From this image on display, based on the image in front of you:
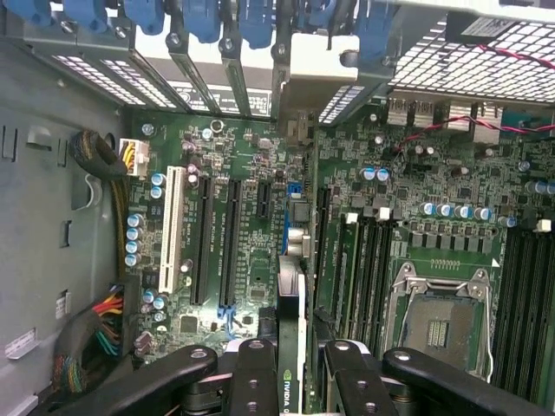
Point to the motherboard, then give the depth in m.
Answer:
(261, 287), 0.245 m

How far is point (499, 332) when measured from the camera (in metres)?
0.250

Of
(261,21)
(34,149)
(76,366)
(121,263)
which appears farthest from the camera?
(121,263)

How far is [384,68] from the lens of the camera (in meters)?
0.132

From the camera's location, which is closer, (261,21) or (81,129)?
(261,21)

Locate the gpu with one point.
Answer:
[295,287]

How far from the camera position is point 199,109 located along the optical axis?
0.226 meters

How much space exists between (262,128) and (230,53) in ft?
0.358

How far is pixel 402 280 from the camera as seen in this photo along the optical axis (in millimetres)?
247

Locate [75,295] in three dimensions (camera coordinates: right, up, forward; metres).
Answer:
(-0.117, -0.049, 0.196)

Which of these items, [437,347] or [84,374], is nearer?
[84,374]

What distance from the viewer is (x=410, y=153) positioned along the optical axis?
0.239 meters

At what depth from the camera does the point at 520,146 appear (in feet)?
0.804

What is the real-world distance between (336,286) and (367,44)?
0.169m

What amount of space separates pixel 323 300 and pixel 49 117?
0.198m

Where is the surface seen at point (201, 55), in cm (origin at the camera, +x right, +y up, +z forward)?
(-3.0, 6.2, 13.5)

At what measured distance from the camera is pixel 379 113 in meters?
0.235

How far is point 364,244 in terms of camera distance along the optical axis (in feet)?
0.802

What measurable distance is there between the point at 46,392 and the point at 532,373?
1.050 ft

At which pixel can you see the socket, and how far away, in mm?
[442, 321], 249 mm
